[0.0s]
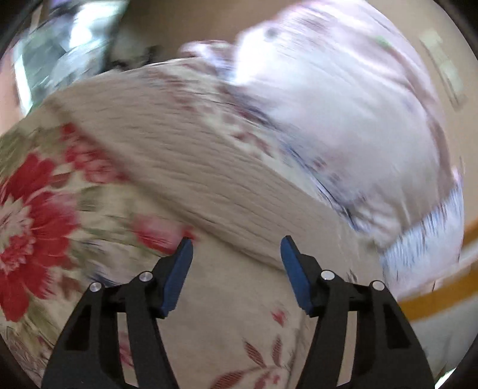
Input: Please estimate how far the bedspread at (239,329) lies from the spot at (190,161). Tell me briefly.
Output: Somewhere around 15.2 centimetres.
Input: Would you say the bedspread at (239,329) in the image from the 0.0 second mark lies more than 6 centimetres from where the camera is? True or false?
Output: true
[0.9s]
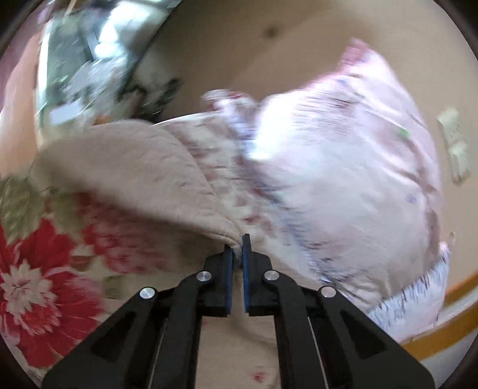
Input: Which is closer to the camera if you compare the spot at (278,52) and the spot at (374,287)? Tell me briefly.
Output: Pretty sure it's the spot at (374,287).
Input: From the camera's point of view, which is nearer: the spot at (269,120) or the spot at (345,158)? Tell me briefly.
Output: That's the spot at (345,158).
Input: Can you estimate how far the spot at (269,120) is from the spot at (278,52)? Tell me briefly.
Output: Best guess: 28.2 centimetres.
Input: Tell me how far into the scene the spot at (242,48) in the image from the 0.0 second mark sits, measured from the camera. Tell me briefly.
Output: It's about 23.7 centimetres away.
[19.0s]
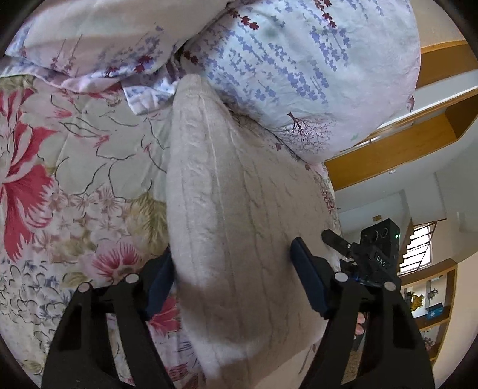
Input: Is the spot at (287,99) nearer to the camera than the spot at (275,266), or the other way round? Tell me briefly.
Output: The spot at (275,266) is nearer the lens.
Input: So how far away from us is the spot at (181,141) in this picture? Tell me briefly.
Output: It's about 10.3 centimetres away.
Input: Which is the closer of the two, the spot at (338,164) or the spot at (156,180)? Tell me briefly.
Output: The spot at (156,180), it seems.
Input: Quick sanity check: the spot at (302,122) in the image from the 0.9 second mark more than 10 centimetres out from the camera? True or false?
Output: true
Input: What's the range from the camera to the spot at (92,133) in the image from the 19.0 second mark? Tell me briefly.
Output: It's roughly 8.5 centimetres from the lens.
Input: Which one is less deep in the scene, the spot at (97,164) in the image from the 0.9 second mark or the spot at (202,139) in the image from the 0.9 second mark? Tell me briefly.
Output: That would be the spot at (97,164) in the image from the 0.9 second mark.
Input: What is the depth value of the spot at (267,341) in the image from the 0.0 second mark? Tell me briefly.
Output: About 13.0 centimetres from the camera.
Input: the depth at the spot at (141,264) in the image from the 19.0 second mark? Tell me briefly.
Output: About 9.4 centimetres.
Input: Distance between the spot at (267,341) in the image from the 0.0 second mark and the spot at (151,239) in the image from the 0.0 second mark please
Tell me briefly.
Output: Close to 13.7 centimetres.
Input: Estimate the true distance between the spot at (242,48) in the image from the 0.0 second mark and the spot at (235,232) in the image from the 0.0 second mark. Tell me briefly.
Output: About 29.1 centimetres.
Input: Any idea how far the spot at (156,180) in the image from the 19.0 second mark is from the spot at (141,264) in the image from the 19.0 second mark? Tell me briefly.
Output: About 5.6 centimetres, straight-line.
